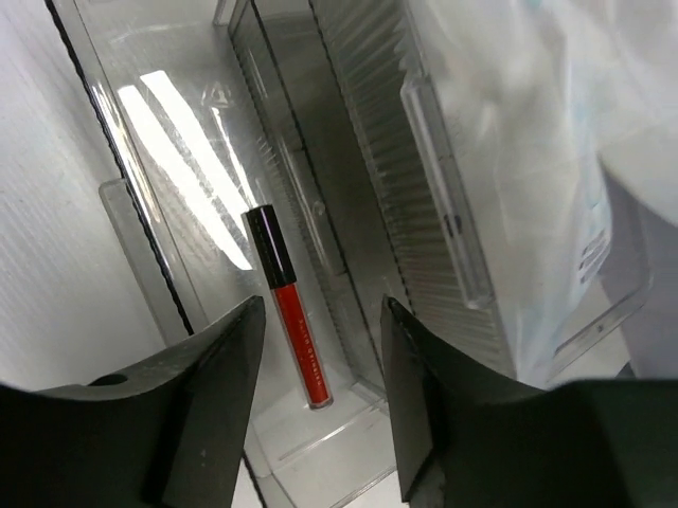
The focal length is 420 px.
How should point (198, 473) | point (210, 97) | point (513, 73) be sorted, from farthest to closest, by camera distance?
point (210, 97)
point (513, 73)
point (198, 473)

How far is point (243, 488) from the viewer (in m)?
0.261

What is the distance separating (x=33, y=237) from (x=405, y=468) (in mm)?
216

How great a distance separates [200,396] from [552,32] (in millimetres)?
143

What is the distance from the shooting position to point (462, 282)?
131 millimetres

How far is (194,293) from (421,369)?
0.190 metres

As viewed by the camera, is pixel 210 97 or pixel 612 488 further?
pixel 210 97

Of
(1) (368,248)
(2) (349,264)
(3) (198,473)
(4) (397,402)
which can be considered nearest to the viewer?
(3) (198,473)

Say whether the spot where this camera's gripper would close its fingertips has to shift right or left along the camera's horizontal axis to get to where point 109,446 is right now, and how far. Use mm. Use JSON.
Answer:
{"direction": "left", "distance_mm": 24}

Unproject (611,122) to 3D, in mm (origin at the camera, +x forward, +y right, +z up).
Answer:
(146, 97, 49)

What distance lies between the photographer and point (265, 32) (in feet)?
0.736

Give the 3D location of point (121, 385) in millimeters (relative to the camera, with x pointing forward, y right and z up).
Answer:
(70, -37, -21)

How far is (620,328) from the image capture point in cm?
41.8

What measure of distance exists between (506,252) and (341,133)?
98 millimetres

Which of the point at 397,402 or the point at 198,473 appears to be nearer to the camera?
the point at 198,473

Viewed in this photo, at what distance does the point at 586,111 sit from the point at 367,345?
20.1cm

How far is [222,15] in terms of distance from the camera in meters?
0.243

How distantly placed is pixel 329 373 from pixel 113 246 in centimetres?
15.5

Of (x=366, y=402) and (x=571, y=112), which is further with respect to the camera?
(x=366, y=402)

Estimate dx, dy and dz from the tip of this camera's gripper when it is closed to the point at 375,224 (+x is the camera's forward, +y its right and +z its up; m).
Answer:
(0.050, 0.024, 0.034)

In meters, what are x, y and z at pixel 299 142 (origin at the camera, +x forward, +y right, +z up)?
(0.267, -0.026, 0.076)

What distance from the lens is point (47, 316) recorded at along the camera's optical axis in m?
0.214

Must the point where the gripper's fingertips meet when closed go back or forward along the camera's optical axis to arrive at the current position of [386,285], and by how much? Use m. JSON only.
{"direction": "forward", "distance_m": 0.062}

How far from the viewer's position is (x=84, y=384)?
222mm

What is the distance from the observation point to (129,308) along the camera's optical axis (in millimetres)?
230

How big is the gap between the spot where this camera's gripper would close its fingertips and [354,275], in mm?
138

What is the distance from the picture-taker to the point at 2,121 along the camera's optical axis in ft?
0.669
